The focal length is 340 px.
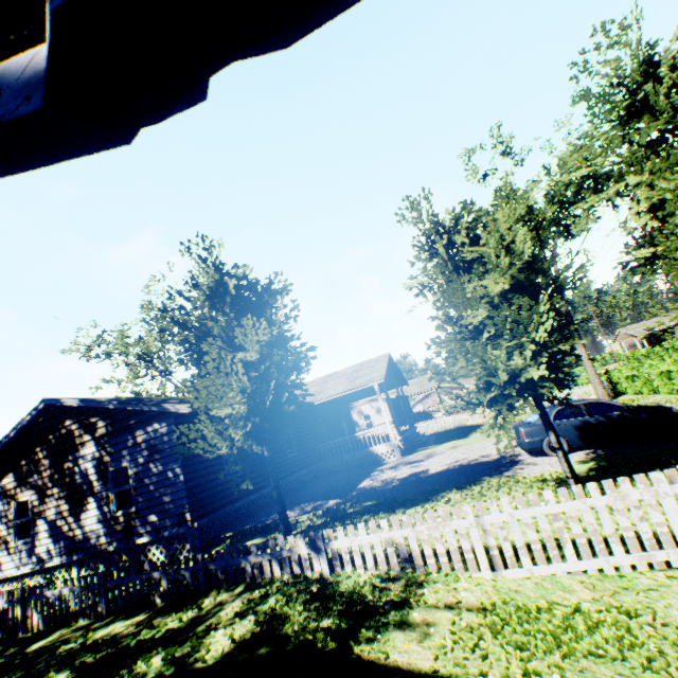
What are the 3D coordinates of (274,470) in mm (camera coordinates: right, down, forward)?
(-1659, 3413, 8773)

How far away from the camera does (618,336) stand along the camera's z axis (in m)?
67.8

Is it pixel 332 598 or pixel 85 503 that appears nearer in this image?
pixel 332 598

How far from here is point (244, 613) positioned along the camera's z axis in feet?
18.5

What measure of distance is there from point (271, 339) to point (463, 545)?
241 inches

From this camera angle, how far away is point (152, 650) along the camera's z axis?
5.24 metres

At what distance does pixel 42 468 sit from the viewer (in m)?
12.9

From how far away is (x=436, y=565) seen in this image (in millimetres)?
5770

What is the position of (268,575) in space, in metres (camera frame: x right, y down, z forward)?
(-1.35, 4.53, 6.49)

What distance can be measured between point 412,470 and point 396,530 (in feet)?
28.7

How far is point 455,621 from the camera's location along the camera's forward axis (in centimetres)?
455

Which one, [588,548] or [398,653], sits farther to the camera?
[588,548]

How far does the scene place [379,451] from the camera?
18906 millimetres

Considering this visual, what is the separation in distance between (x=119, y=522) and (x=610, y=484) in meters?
13.7

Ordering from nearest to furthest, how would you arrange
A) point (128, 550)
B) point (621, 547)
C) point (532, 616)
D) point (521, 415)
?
point (532, 616), point (621, 547), point (128, 550), point (521, 415)

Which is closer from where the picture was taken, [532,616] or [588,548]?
[532,616]

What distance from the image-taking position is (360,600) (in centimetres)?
522

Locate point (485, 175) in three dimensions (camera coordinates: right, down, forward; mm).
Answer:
(10847, -12100, 25062)

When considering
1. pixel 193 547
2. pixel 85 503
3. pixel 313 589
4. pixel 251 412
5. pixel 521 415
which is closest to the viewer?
pixel 313 589

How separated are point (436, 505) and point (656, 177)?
29.1ft

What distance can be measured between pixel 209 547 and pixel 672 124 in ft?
51.9

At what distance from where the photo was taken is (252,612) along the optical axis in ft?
18.1

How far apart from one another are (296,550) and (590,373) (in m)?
28.9
